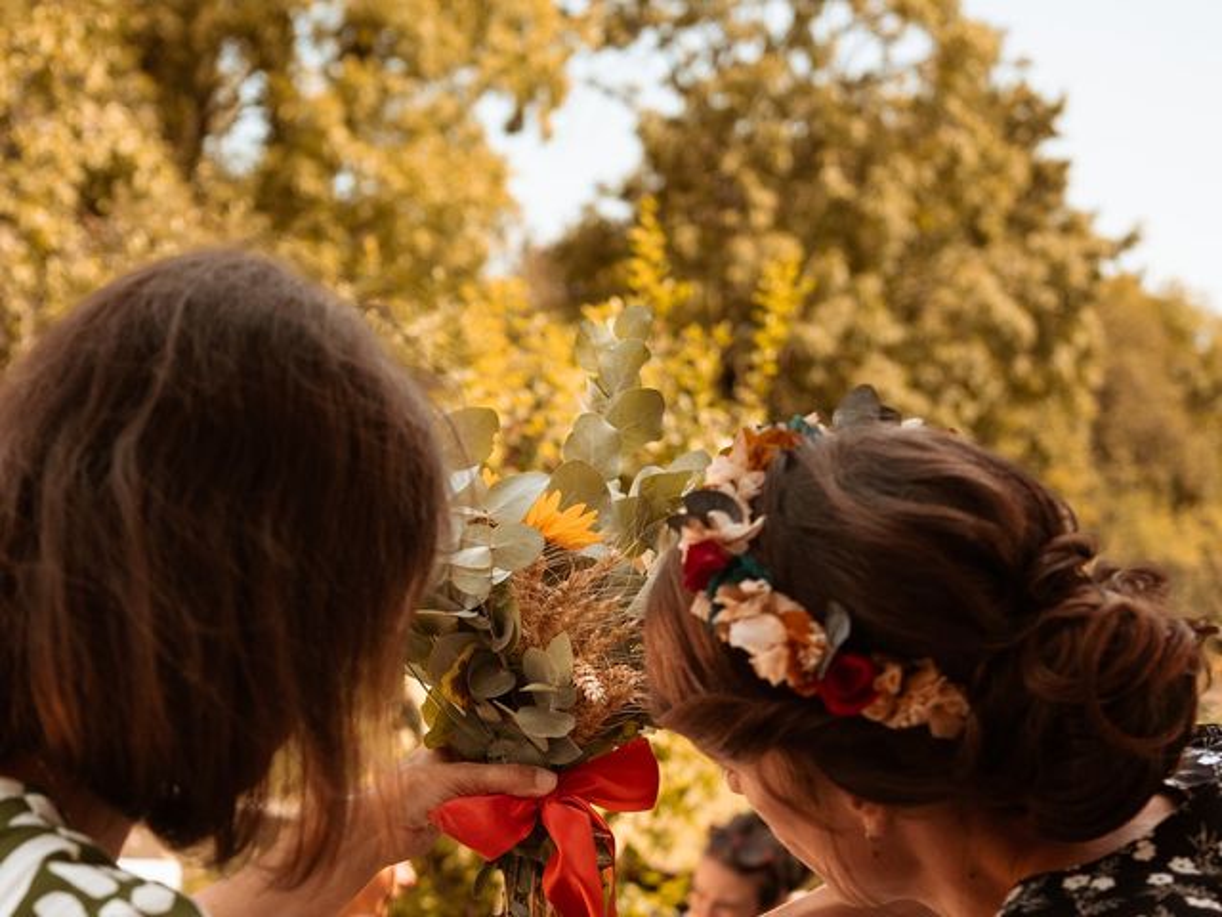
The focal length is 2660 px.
Q1. is the spot at (974, 738) closer than 0.6 m to the camera
(yes/no)
A1. No.

Q2. What's the camera depth reading for the sunflower in metres?
A2. 1.314 m.

Q3. What is the distance between the camera and the floral hair crown in metres?
A3. 1.186 m.

Q4. What's the distance from my viewpoint to the spot at (848, 598) in metres?
A4. 1.179 m.

Q5. Can you tell how far the spot at (907, 640) is from the camera in metres?
A5. 1.176 m.

